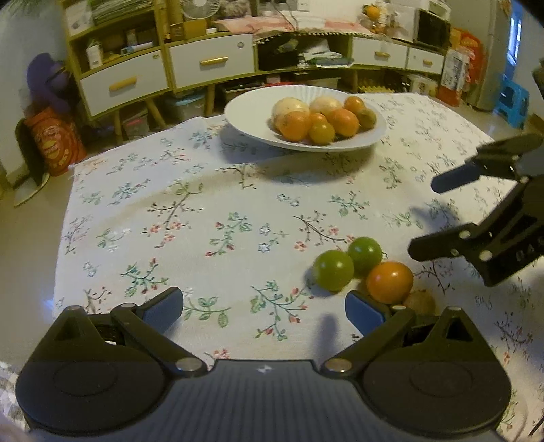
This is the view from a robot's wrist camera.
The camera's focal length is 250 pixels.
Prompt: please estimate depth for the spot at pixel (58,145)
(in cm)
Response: 84.0

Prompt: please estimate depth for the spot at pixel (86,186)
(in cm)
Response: 27.8

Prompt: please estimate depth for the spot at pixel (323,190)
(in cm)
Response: 25.5

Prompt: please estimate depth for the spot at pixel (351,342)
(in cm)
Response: 15.2

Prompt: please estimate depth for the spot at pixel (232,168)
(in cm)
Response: 25.9

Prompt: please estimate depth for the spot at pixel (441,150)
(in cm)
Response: 30.6

